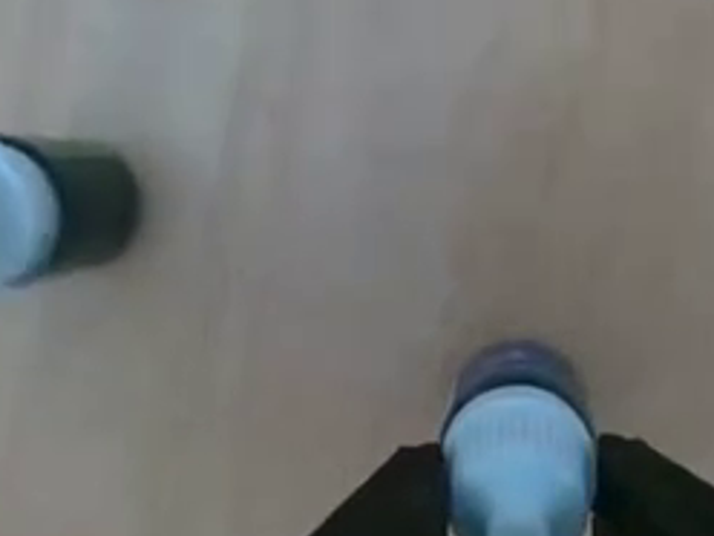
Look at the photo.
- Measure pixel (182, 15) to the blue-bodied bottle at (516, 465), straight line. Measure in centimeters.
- ~7.7 cm
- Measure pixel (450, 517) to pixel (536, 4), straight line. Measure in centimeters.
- ~6.8 cm
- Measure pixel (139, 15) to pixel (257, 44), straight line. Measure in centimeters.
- ~1.7 cm
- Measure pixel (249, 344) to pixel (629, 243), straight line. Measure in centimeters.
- ~5.5 cm
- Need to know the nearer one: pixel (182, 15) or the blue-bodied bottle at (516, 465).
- the blue-bodied bottle at (516, 465)
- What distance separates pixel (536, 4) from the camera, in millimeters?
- ~124 mm
